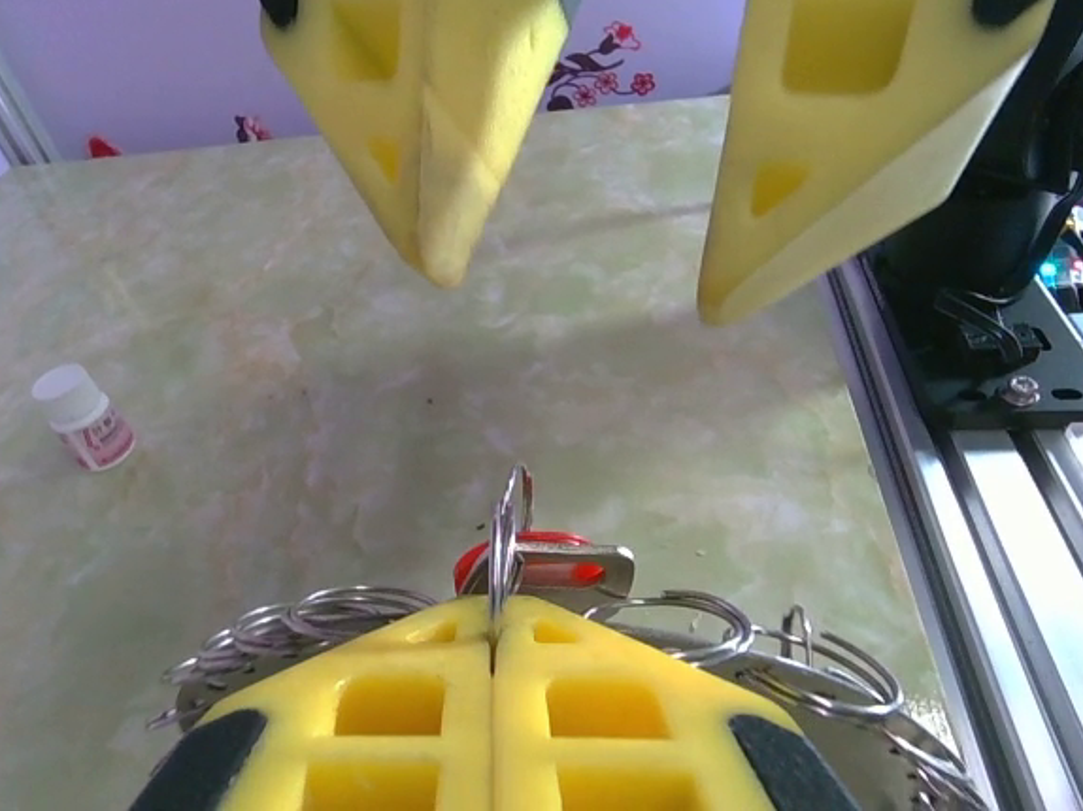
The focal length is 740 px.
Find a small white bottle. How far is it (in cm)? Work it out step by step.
Position in the image: (83, 419)
Edge pixels: (51, 371), (116, 463)
Apparent span = √((116 − 51)² + (463 − 371)²) = 113 px
True span ≈ 5.6 cm
Depth = focal length × true span ÷ apparent span = 740 × 5.6 ÷ 113 = 36.7 cm
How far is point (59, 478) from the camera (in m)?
0.377
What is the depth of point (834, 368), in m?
0.346
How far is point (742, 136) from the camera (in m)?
0.077
